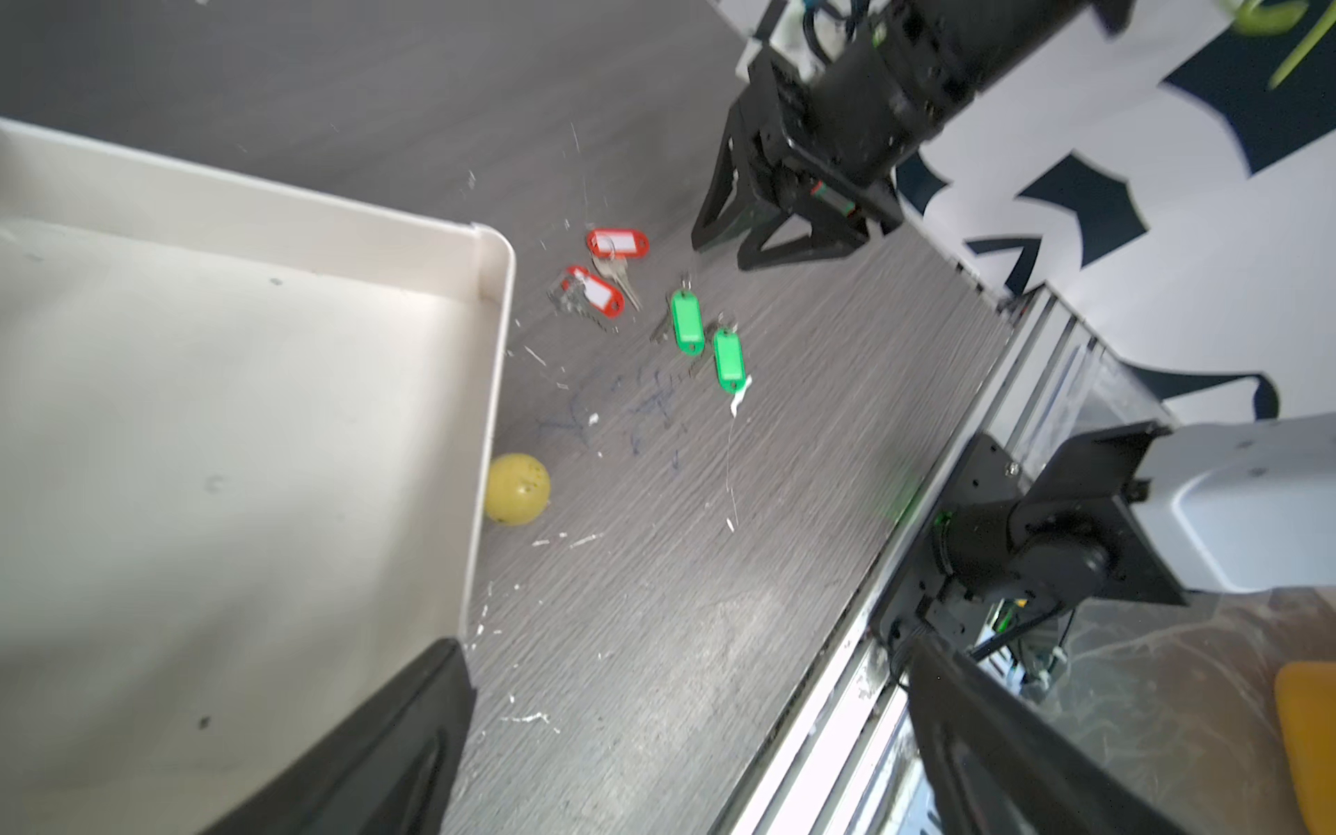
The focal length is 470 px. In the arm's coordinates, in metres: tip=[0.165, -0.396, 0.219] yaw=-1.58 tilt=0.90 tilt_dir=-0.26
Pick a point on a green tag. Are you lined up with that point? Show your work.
Green tag: pixel (730, 369)
Spot straight below the gripper: (577, 627)
Error right in the image ≈ 0.102 m
Error up in the image ≈ 0.170 m
Image right, in the arm's axes = (cos(yaw), sin(yaw)) = (cos(-1.58), sin(-1.58)) = (-0.009, -1.000)
Image up, in the arm's axes = (-sin(yaw), cos(yaw)) = (1.000, -0.009)
Move = error right × image right + error up × image up = 0.102 × (-0.009, -1.000) + 0.170 × (1.000, -0.009) = (0.169, -0.104) m
New position = tip + move = (0.165, -0.396) + (0.169, -0.104) = (0.334, -0.500) m
Distance to move = √(0.169² + (-0.104)²) = 0.198 m
Lined up (within 0.02 m)? 0.198 ≥ 0.02, so no
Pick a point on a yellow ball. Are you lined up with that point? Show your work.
Yellow ball: pixel (517, 476)
Spot straight below the gripper: (577, 627)
Error right in the image ≈ -0.040 m
Error up in the image ≈ 0.057 m
Image right, in the arm's axes = (cos(yaw), sin(yaw)) = (cos(-1.58), sin(-1.58)) = (-0.009, -1.000)
Image up, in the arm's axes = (-sin(yaw), cos(yaw)) = (1.000, -0.009)
Move = error right × image right + error up × image up = -0.040 × (-0.009, -1.000) + 0.057 × (1.000, -0.009) = (0.057, 0.039) m
New position = tip + move = (0.165, -0.396) + (0.057, 0.039) = (0.222, -0.357) m
Distance to move = √(0.057² + 0.039²) = 0.069 m
Lined up (within 0.02 m)? 0.069 ≥ 0.02, so no
